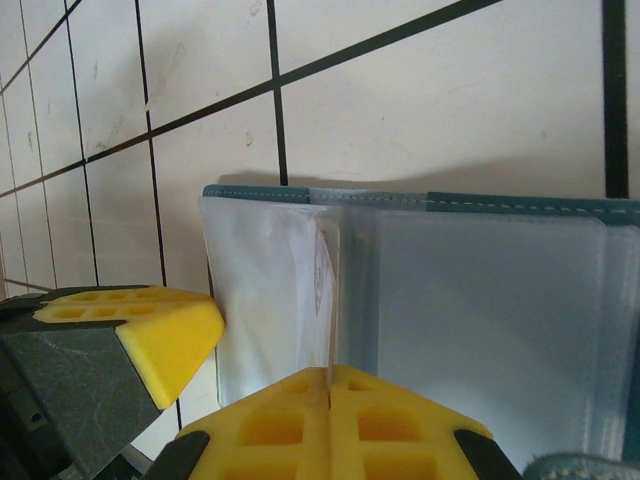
In this picture, how far from the camera is the spot at pixel (x=593, y=165)?
about 0.085 meters
How much more remote from the camera is the spot at pixel (x=51, y=233) than the spot at pixel (x=462, y=282)?
about 0.245 meters
Between the spot at pixel (x=373, y=363) and the spot at pixel (x=169, y=236), how much farther out is the latter?
about 0.090 meters
From the camera's point of view, is the spot at pixel (x=42, y=451) more than 0.3 meters away? Answer yes or no.
no
How far away from the viewer does the spot at pixel (x=345, y=266) sit?
about 0.121 meters
Roughly how far is the spot at pixel (x=345, y=266) from the spot at pixel (x=42, y=451) in the actual scene?
about 0.125 meters
